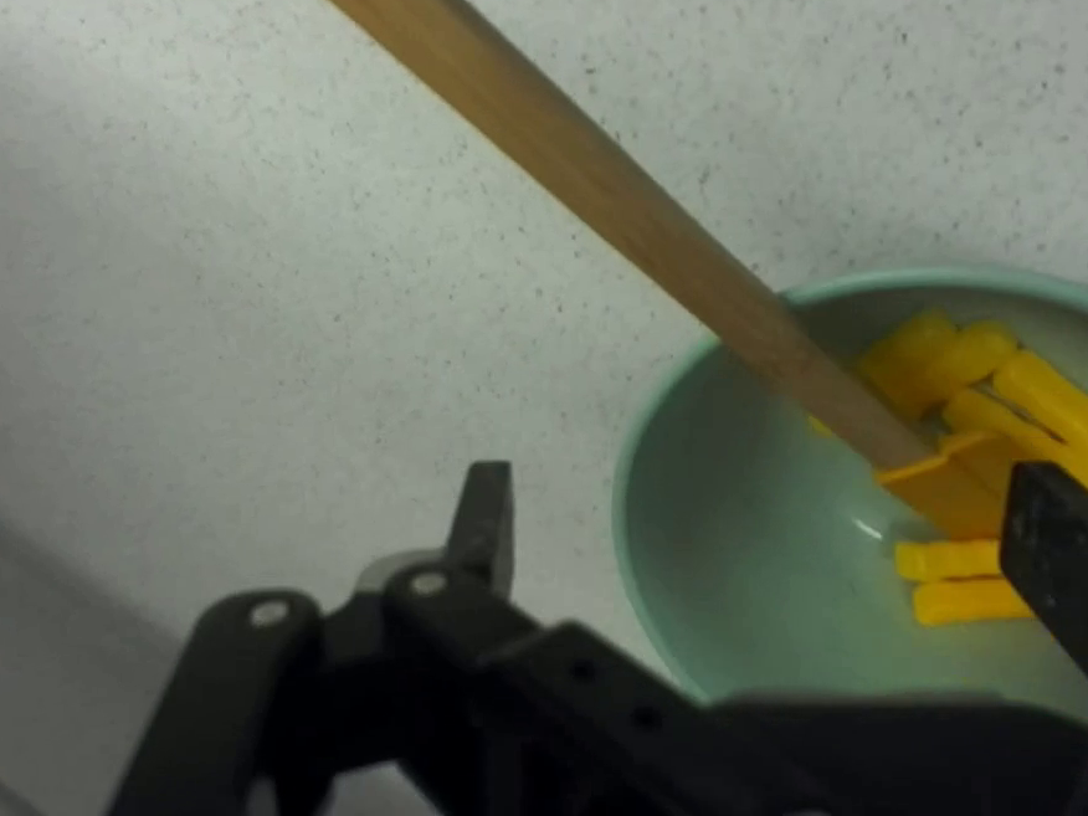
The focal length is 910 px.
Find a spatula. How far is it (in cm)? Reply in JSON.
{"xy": [672, 245], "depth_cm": 17.2}
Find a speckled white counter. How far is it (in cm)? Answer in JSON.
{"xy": [275, 333], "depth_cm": 40.6}
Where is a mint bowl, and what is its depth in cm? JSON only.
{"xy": [723, 581], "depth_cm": 26.9}
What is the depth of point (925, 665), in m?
0.27
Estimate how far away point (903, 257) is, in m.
0.26
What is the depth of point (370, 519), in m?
0.44
